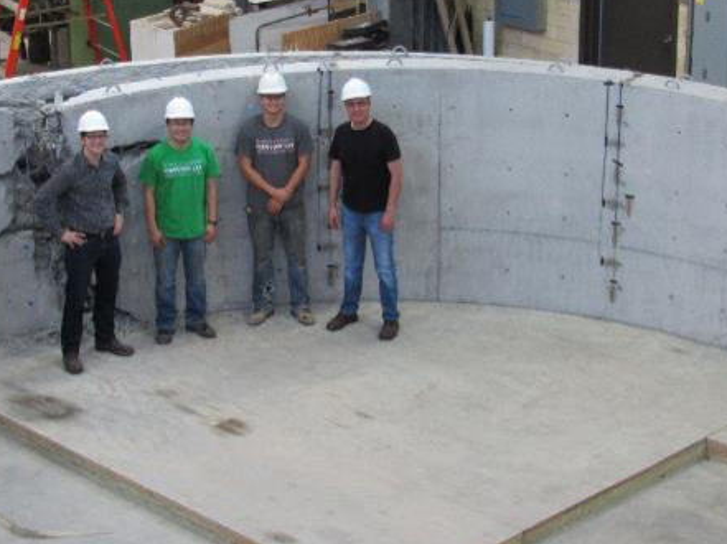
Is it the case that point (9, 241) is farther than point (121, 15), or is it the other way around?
point (121, 15)

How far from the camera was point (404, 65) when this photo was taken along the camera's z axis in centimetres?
1351

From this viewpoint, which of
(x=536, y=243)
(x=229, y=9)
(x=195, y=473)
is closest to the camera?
(x=195, y=473)

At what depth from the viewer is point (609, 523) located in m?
11.2

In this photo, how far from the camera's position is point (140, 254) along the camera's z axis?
530 inches

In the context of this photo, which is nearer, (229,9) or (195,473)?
(195,473)

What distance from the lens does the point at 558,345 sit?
43.7 ft

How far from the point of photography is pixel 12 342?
522 inches

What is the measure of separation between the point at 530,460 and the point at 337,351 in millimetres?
1971

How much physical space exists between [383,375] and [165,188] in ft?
5.98

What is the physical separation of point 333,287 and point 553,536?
138 inches

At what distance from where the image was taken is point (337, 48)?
18.0 meters

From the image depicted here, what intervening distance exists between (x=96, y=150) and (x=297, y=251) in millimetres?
1771

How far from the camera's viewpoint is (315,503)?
11.2 meters

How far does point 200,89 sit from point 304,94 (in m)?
0.72

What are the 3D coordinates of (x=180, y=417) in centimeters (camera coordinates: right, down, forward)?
(-110, 88, 1226)

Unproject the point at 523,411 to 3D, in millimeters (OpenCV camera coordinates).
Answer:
(970, 844, 12362)

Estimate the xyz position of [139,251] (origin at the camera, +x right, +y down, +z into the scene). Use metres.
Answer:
(-1.49, -0.14, 13.44)

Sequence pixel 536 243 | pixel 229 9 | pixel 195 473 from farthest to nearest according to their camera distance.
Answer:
pixel 229 9 > pixel 536 243 > pixel 195 473

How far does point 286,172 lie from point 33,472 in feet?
9.04

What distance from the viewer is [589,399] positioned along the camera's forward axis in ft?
41.1

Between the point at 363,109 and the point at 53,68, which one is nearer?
the point at 363,109

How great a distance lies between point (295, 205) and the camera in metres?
13.5
